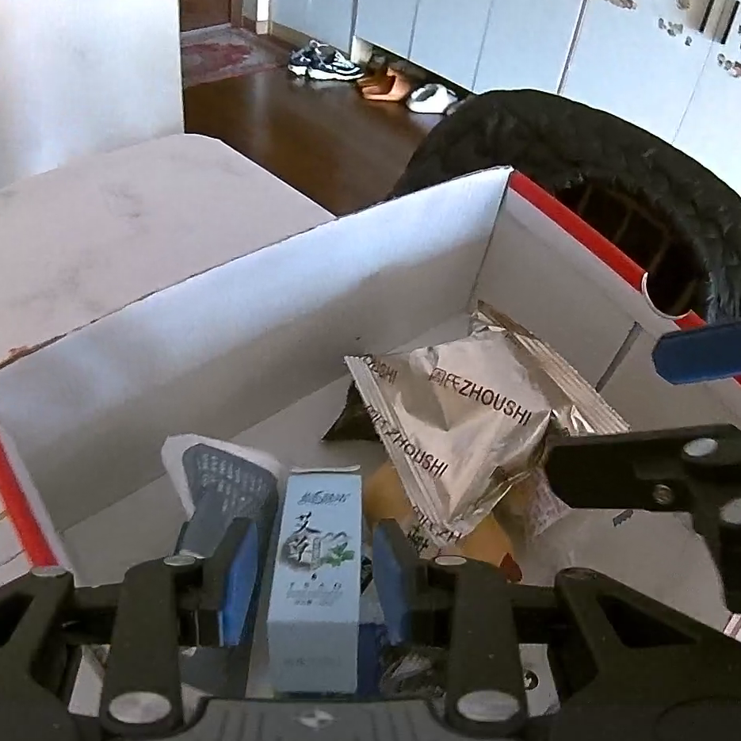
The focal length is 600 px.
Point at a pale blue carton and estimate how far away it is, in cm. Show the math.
Location: (318, 561)
Endpoints: (272, 580), (359, 583)
Apparent size = √((359 − 272)² + (583 − 580)²) = 87 px
Actual size ≈ 3.0 cm
Distance from the camera = focal length × actual size / apparent size = 600 × 3.0 / 87 = 20.7 cm
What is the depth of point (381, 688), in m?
0.200
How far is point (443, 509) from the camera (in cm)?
22.5
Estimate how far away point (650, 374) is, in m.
0.269
